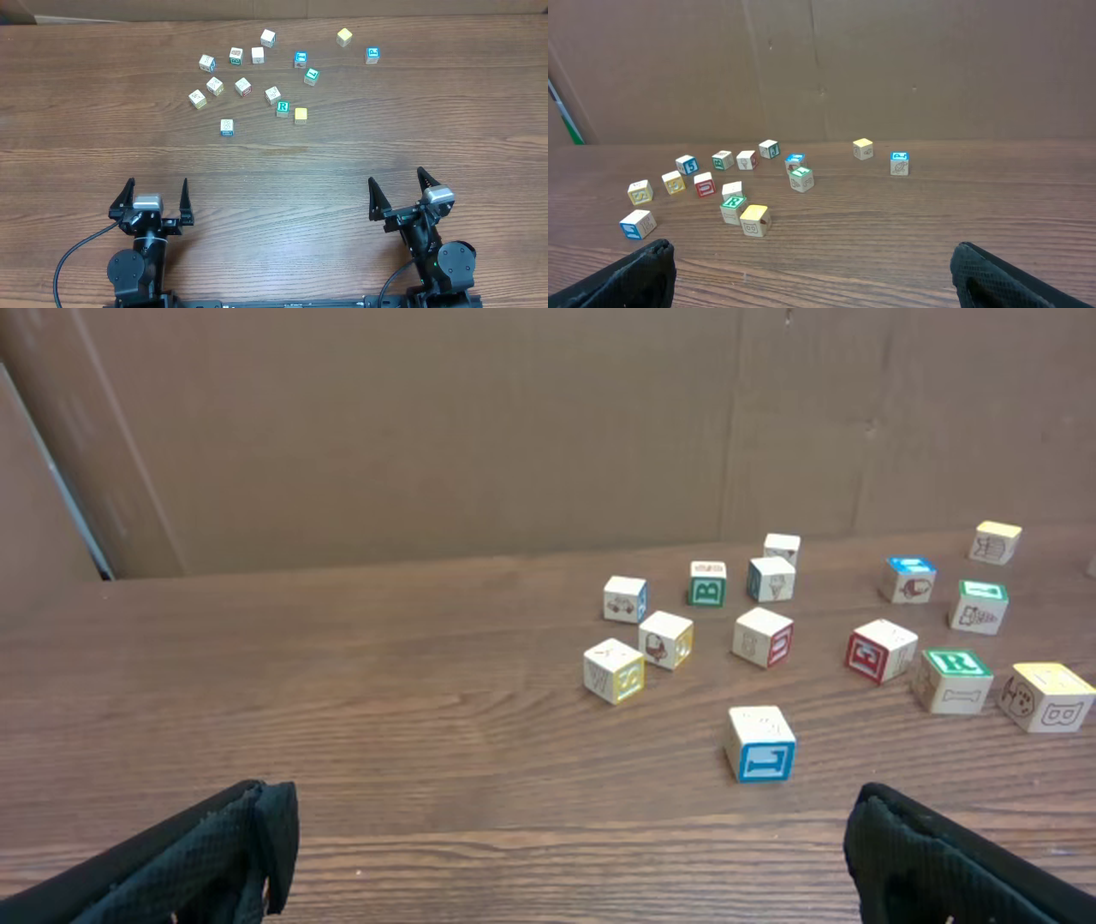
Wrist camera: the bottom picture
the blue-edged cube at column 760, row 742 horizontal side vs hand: right
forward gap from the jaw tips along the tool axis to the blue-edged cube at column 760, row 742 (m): 0.172
